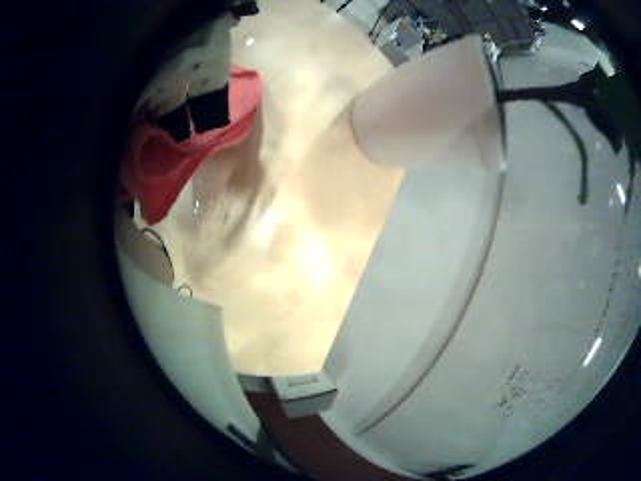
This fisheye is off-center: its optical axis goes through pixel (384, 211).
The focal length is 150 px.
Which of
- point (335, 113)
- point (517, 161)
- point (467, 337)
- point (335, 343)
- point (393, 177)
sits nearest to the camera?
point (335, 113)

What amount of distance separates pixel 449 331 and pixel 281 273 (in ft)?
2.174

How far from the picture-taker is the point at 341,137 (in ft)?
0.736

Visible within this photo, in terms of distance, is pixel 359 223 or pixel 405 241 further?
pixel 405 241

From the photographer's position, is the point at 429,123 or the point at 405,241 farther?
the point at 405,241

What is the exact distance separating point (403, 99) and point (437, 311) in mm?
723

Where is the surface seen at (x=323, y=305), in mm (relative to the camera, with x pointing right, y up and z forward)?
(-118, -181, 247)

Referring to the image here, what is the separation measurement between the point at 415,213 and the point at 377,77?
639 mm

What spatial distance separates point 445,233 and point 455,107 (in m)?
0.621

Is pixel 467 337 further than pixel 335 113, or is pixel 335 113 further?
pixel 467 337

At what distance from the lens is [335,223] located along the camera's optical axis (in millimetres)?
244

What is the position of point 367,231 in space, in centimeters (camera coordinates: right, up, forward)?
(-3.4, -3.9, 29.5)

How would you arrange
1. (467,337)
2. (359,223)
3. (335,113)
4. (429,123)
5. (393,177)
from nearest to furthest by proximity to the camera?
(429,123) → (335,113) → (359,223) → (393,177) → (467,337)

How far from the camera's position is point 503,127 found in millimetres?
187

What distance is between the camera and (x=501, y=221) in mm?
523

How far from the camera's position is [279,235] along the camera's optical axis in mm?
185

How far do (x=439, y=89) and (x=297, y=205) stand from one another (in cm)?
22.4

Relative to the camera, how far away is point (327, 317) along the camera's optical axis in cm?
25.6

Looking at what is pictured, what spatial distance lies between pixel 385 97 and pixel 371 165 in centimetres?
13.1

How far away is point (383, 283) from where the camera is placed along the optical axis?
0.757 metres

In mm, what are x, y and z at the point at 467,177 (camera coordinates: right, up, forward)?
(414, 171, 679)

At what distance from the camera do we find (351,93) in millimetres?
217

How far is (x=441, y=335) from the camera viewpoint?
1.637 ft
